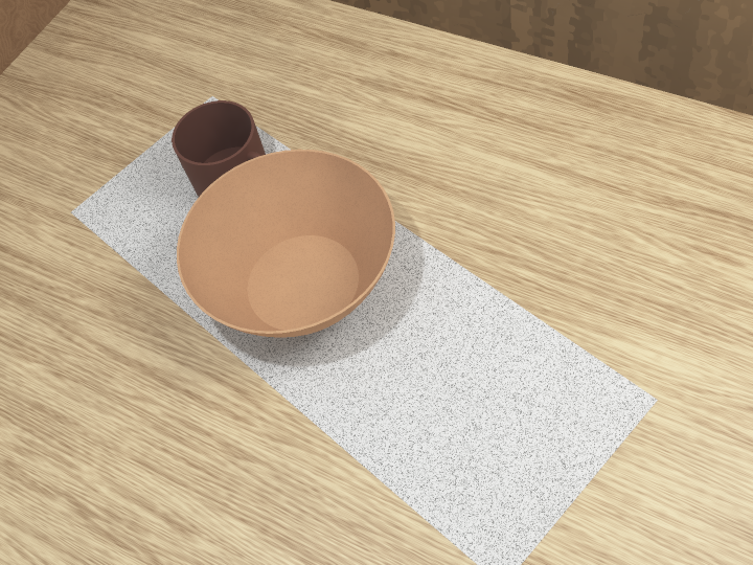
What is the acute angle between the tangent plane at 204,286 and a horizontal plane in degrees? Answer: approximately 62°
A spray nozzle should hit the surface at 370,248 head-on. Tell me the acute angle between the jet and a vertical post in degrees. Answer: approximately 58°
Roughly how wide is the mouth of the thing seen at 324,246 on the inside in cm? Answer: approximately 21.8 cm
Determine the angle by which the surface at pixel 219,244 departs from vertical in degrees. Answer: approximately 30°
